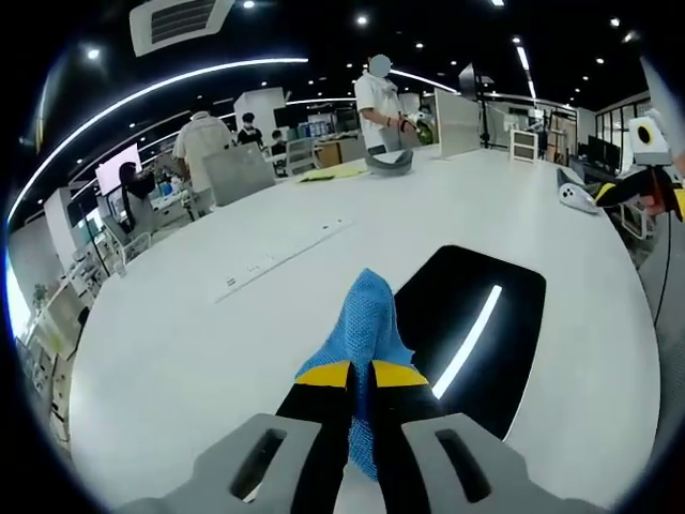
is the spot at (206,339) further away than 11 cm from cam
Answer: yes
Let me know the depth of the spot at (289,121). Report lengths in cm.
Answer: The camera is 342.2 cm from the spot at (289,121).
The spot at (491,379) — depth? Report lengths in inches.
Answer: Looks like 5.4 in.
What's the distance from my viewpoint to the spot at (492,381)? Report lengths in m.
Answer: The camera is 0.136 m from the spot at (492,381).
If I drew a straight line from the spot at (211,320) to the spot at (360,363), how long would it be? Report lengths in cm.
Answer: Close to 23.3 cm.
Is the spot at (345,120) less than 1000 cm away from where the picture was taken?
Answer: yes
